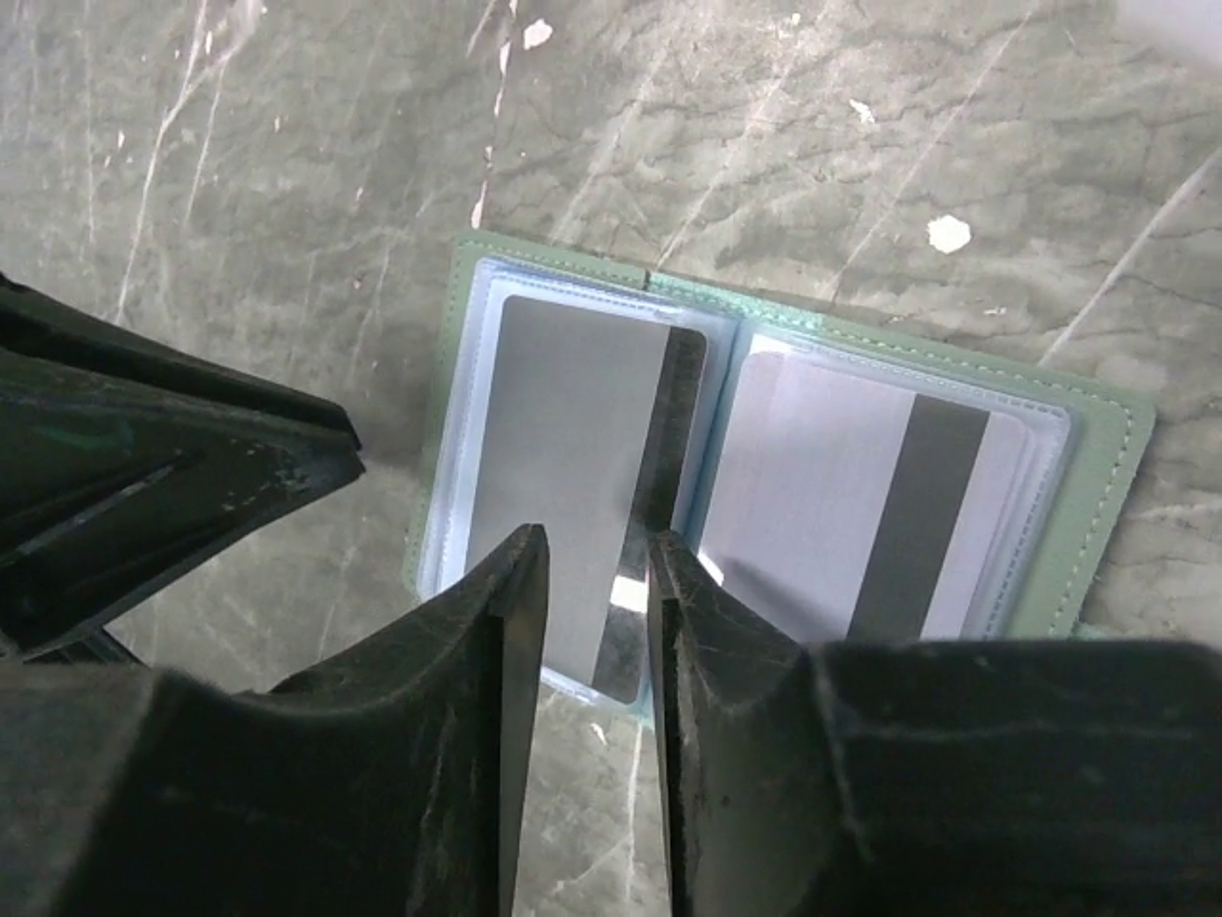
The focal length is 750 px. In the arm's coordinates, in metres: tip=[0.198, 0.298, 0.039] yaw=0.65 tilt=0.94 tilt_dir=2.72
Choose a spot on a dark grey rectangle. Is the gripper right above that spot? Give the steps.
Dark grey rectangle: at (944, 434)
Going straight down, the gripper lands at: (659, 523)
Gap right in the image ≈ 0.056 m
Gap up in the image ≈ 0.021 m
Image right, in the arm's axes = (cos(yaw), sin(yaw)) = (cos(0.65), sin(0.65)) = (0.796, 0.605)
Image up, in the arm's axes = (-sin(yaw), cos(yaw)) = (-0.605, 0.796)
Move = gap right × image right + gap up × image up = 0.056 × (0.796, 0.605) + 0.021 × (-0.605, 0.796) = (0.032, 0.051) m
Target = tip + move = (0.198, 0.298) + (0.032, 0.051) = (0.230, 0.349) m
Distance to move = √(0.032² + 0.051²) = 0.060 m
Lined up (within 0.02 m)? 0.060 ≥ 0.02, so no
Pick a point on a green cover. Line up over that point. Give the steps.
Green cover: at (1114, 419)
Going straight down, the gripper lands at: (659, 523)
Gap right in the image ≈ 0.083 m
Gap up in the image ≈ 0.025 m
Image right, in the arm's axes = (cos(yaw), sin(yaw)) = (cos(0.65), sin(0.65)) = (0.796, 0.605)
Image up, in the arm's axes = (-sin(yaw), cos(yaw)) = (-0.605, 0.796)
Move = gap right × image right + gap up × image up = 0.083 × (0.796, 0.605) + 0.025 × (-0.605, 0.796) = (0.051, 0.070) m
Target = tip + move = (0.198, 0.298) + (0.051, 0.070) = (0.249, 0.368) m
Distance to move = √(0.051² + 0.070²) = 0.087 m
Lined up before moving (within 0.02 m)? 0.087 ≥ 0.02, so no
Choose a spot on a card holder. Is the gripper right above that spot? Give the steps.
Card holder: at (881, 486)
Going straight down, the gripper lands at: (659, 523)
Gap right in the image ≈ 0.046 m
Gap up in the image ≈ 0.011 m
Image right, in the arm's axes = (cos(yaw), sin(yaw)) = (cos(0.65), sin(0.65)) = (0.796, 0.605)
Image up, in the arm's axes = (-sin(yaw), cos(yaw)) = (-0.605, 0.796)
Move = gap right × image right + gap up × image up = 0.046 × (0.796, 0.605) + 0.011 × (-0.605, 0.796) = (0.030, 0.037) m
Target = tip + move = (0.198, 0.298) + (0.030, 0.037) = (0.228, 0.335) m
Distance to move = √(0.030² + 0.037²) = 0.048 m
Lined up (within 0.02 m)? 0.048 ≥ 0.02, so no
